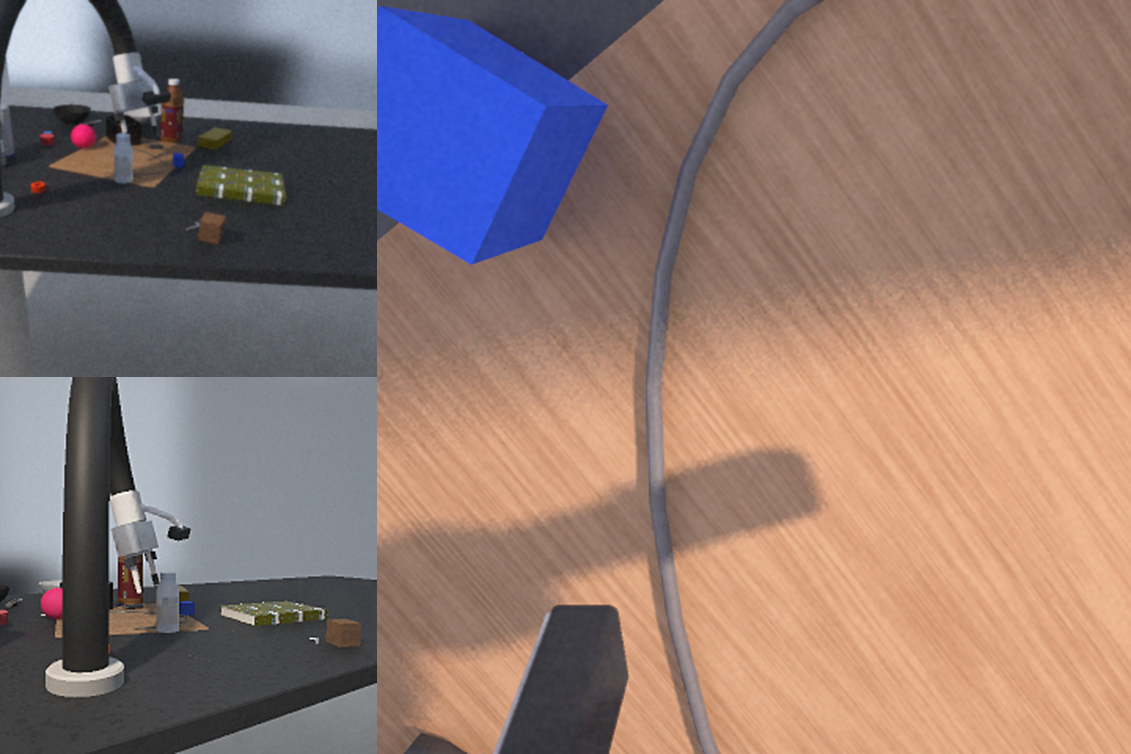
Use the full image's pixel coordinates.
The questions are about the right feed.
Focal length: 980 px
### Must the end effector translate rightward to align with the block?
No.

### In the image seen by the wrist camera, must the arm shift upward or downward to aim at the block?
Up.

